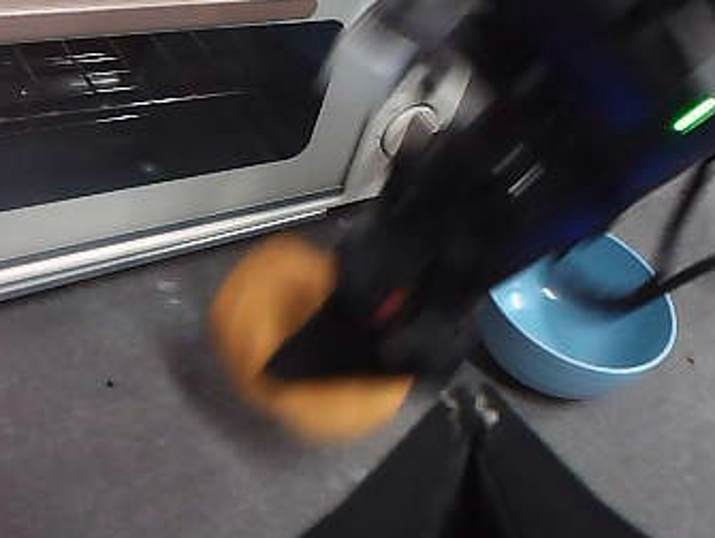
[request] How far is the bowl at (x=579, y=331) from where the picture was taken (inches)?
[reply] 22.6
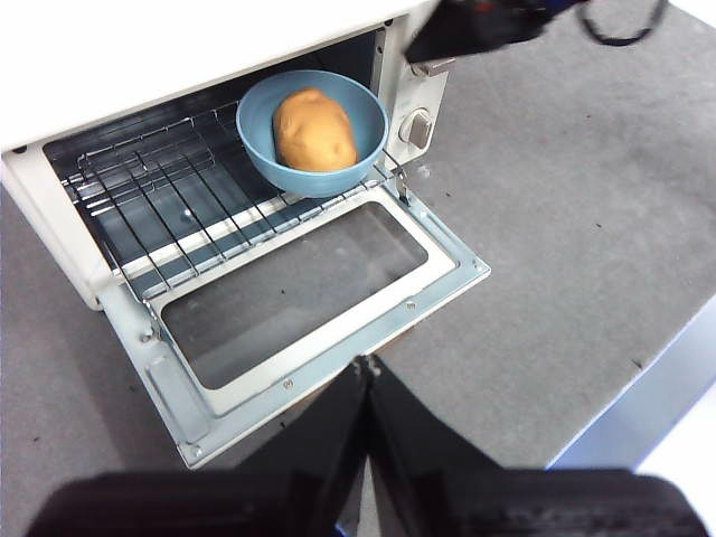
[request] How far is the lowered oven door at (x=292, y=303) from where the picture was taken (inches)?
[reply] 18.3
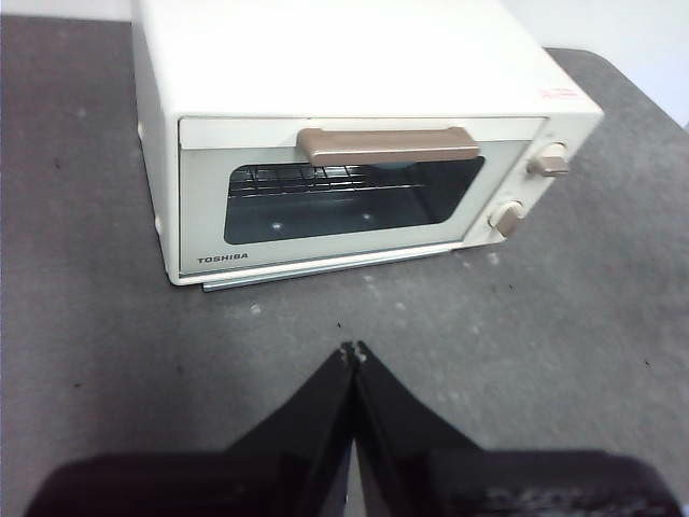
[request] How far is the oven at (x=354, y=77) from where the picture was taken (inches)?
[reply] 13.8
